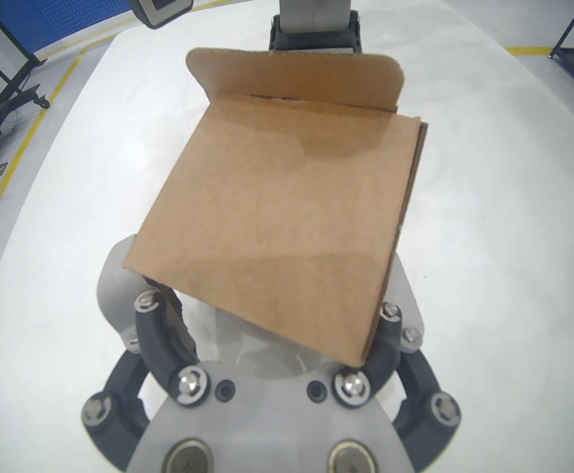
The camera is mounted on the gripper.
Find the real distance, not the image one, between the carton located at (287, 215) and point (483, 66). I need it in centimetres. Approximately 35.5 cm.
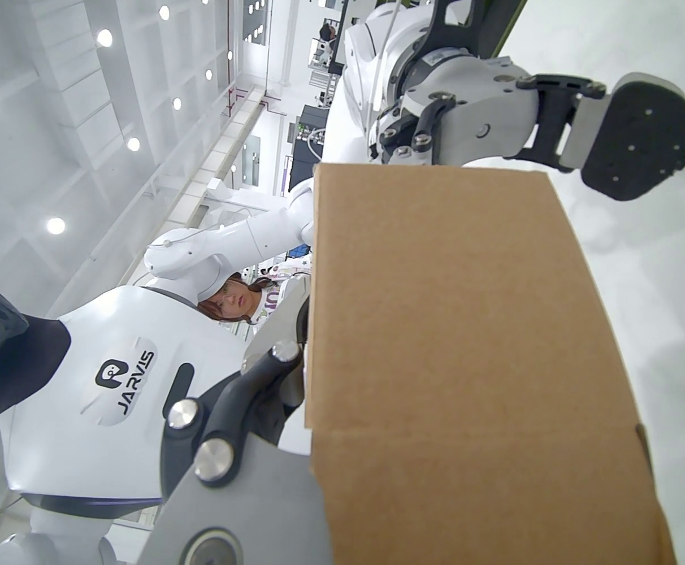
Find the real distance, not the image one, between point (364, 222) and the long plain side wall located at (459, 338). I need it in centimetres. Approximately 4.1 cm.
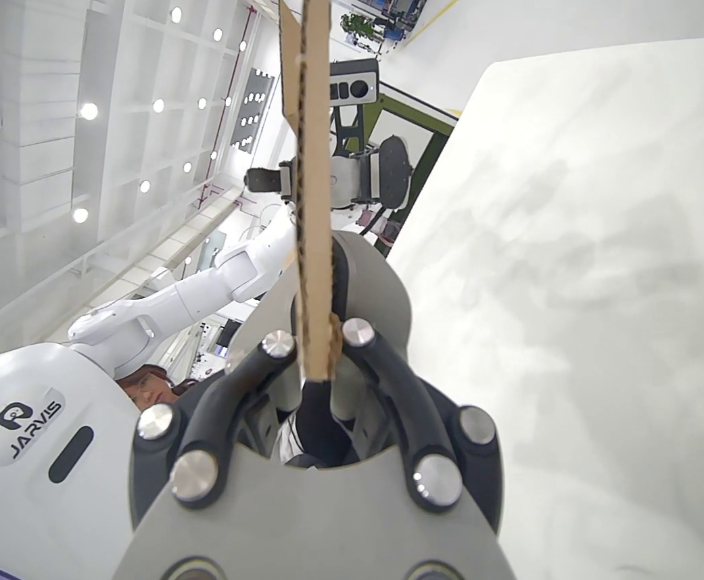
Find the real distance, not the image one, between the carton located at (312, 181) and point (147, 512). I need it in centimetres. Approximately 7.6 cm.
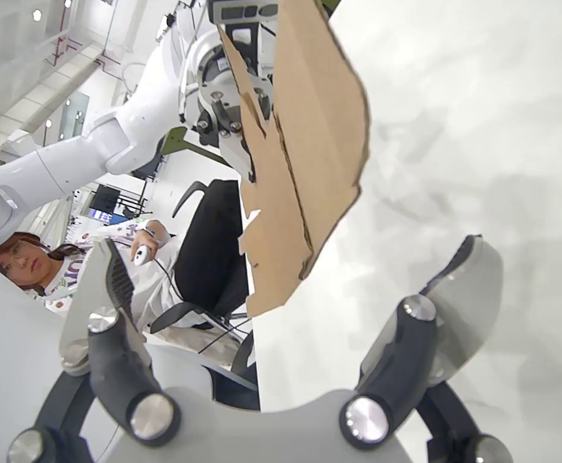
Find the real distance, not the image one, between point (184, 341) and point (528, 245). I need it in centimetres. Approximately 96.5 cm.
